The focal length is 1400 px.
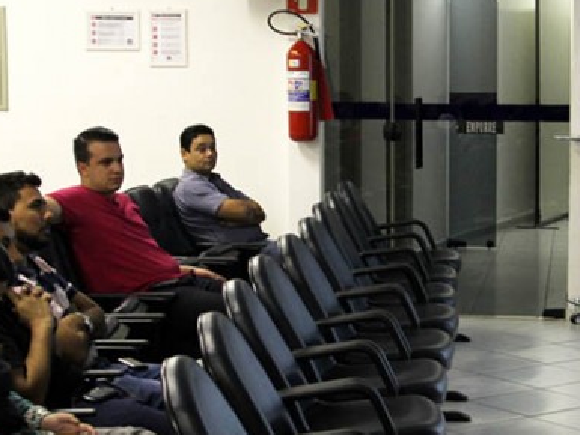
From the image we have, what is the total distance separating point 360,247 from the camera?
6.32 meters

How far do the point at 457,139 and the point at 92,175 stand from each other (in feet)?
12.7

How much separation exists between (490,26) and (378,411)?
19.5ft

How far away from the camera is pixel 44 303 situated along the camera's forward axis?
3.84 metres

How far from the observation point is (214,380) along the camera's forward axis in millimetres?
3048

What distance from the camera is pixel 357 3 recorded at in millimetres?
8426

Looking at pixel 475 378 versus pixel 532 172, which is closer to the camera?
pixel 475 378

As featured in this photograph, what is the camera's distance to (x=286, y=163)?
27.0ft

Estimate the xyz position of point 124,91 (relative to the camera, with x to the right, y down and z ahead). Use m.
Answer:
(-0.97, -0.74, 8.34)

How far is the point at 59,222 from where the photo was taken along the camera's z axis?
5.30 m

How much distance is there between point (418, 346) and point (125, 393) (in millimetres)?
1303

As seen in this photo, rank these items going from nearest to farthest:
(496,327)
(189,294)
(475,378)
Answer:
1. (189,294)
2. (475,378)
3. (496,327)

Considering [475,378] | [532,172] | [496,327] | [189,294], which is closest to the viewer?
[189,294]

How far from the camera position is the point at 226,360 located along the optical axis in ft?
10.0

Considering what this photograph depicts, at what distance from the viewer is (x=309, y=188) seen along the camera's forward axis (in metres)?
8.19

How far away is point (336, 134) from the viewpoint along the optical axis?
8378mm

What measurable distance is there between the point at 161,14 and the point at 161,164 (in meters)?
0.88

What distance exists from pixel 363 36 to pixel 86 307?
413 cm

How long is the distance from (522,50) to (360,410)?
5807 mm

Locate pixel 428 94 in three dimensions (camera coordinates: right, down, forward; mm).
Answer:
(883, -786, 8887)

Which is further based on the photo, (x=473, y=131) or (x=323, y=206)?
(x=473, y=131)

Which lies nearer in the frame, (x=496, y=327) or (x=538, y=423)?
(x=538, y=423)

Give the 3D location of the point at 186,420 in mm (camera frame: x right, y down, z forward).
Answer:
(-190, 372, 2570)
